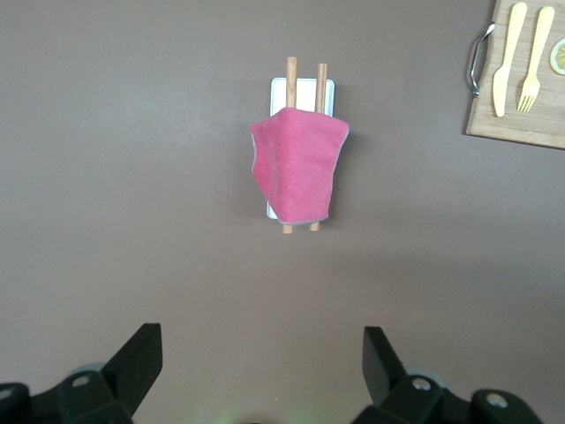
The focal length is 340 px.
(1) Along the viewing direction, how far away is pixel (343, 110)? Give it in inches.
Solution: 23.1 in
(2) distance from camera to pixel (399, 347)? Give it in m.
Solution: 0.650 m
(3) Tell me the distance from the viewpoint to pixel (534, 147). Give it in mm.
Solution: 587 mm
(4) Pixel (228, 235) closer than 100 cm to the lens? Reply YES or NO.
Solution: YES
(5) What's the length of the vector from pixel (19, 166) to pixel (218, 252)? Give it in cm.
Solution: 39.2 cm
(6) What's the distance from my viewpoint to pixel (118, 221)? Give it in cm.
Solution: 62.7 cm
